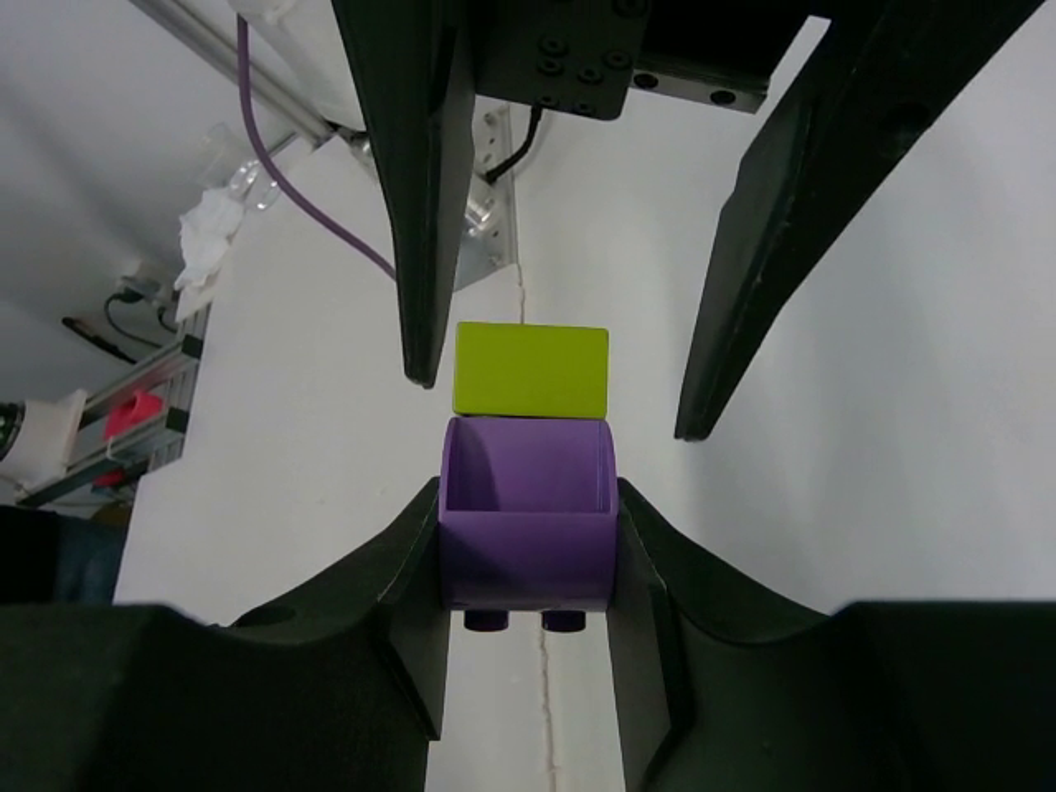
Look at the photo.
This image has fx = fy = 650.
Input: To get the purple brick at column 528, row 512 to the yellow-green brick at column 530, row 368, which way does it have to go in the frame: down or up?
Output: up
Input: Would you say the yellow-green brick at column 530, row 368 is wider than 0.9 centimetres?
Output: yes
